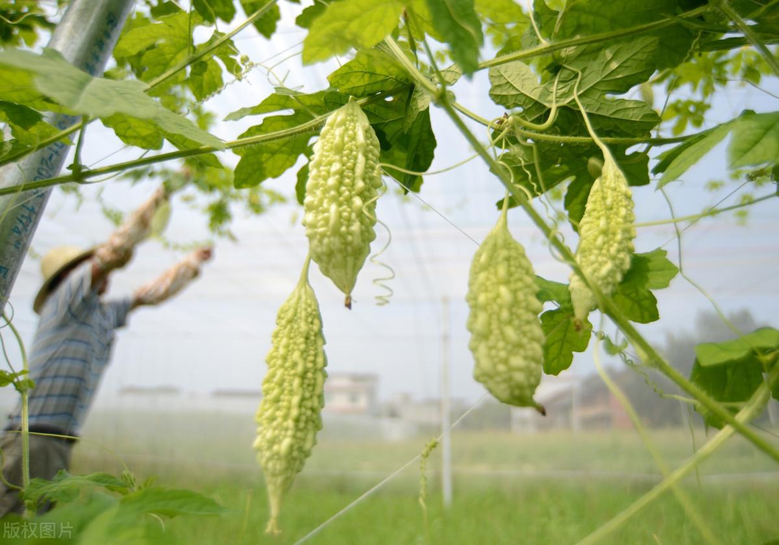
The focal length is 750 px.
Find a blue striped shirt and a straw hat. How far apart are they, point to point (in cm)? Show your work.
Blue striped shirt: at (71, 351), depth ~ 250.3 cm
Straw hat: at (57, 269), depth ~ 273.7 cm
Gap across the image ~ 31.5 cm
Depth gap = 273.7 - 250.3 = 23.4 cm
Total distance = sqrt(gap across the image**2 + depth gap**2) = sqrt(31.5**2 + 23.4**2) = 39.2 cm
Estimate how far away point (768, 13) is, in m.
1.02
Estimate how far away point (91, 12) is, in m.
1.14
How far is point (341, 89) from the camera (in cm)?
102.2
